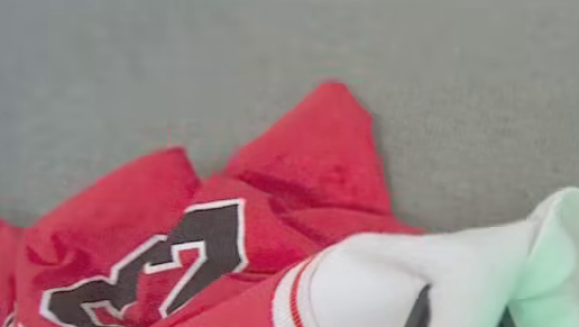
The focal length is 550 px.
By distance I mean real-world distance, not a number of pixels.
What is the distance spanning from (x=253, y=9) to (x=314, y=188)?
171 millimetres

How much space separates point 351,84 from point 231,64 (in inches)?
3.39

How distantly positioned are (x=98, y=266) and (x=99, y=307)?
0.070 ft

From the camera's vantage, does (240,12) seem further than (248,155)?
Yes

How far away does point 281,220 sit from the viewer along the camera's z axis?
0.268 m

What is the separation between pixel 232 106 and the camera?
1.230 ft

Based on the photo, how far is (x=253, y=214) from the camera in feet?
0.878

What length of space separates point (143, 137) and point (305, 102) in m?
0.112

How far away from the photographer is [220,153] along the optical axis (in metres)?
0.358

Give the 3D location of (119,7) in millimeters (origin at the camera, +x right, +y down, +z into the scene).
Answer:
(-119, -113, 466)

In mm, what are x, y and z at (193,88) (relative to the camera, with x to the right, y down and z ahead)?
(-58, -47, 395)

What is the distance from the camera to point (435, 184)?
299mm

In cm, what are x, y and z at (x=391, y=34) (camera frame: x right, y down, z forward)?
(6.5, -8.4, 36.7)

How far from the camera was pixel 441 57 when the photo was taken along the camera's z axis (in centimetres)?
34.3

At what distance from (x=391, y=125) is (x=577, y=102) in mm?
110

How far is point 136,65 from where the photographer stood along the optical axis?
0.423m

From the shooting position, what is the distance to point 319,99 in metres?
0.329

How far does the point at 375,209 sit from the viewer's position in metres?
0.291

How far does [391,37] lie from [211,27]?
0.128 m
